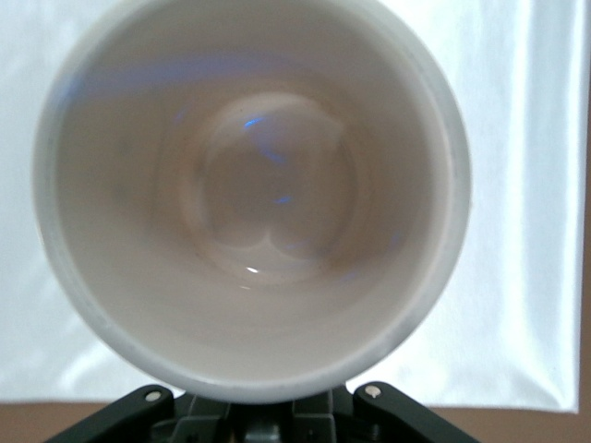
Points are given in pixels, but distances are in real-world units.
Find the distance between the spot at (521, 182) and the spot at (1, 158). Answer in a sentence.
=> I get 374 millimetres.
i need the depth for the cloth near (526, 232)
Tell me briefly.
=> 257 millimetres or so.
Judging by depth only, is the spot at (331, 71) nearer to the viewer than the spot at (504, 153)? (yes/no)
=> Yes
